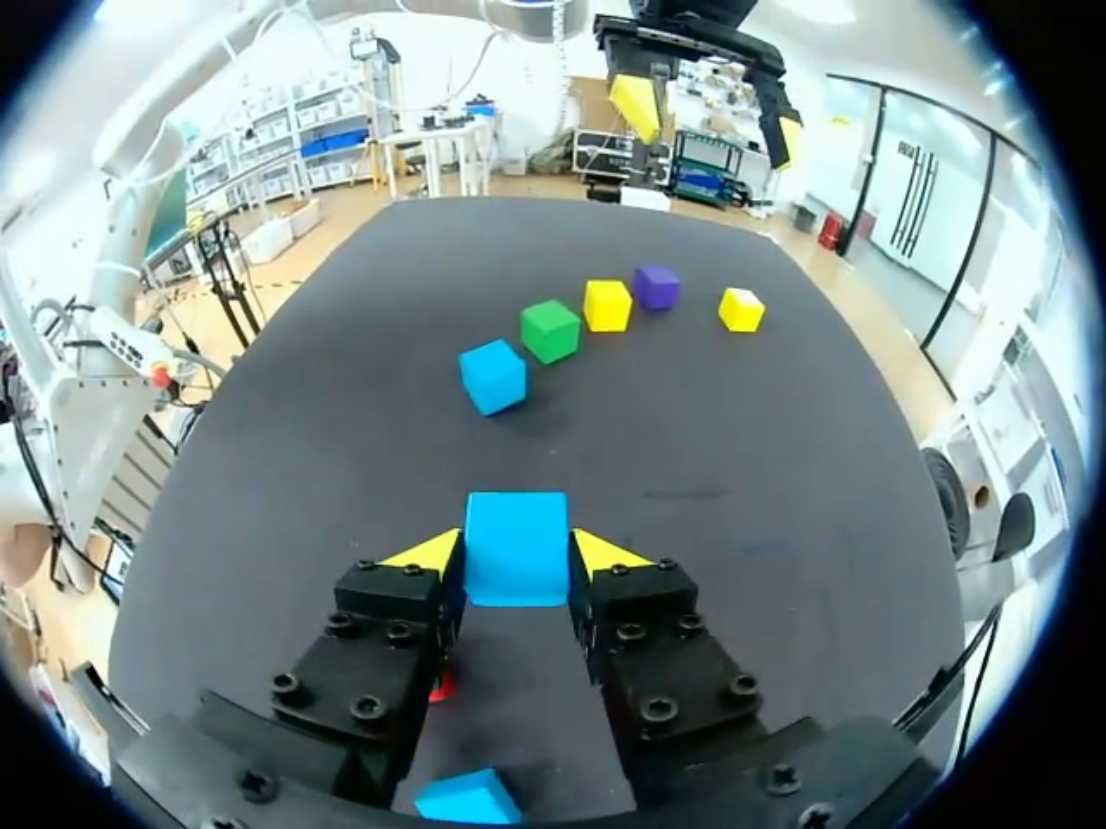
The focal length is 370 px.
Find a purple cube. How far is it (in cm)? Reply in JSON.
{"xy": [654, 284], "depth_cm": 29.3}
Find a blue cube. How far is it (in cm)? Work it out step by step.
Pixel: (493, 372)
Edges: (482, 346), (508, 407)
Span in pixels = √((508 − 482)² + (407 − 346)²) = 66 px
Real span ≈ 4.1 cm
Depth = focal length × real span / span in pixels = 370 × 4.1 / 66 = 23.0 cm
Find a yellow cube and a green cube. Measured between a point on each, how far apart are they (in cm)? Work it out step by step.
Yellow cube: at (609, 301), depth ≈ 27.0 cm
Green cube: at (550, 327), depth ≈ 24.2 cm
Difference across the image ≈ 5.5 cm
Depth difference = 27.0 − 24.2 = 2.8 cm
Total distance = √(difference across the image² + depth difference²) = √(5.5² + 2.8²) = 6.2 cm
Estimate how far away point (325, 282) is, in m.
0.345
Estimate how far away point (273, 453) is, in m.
0.200
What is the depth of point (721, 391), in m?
0.248
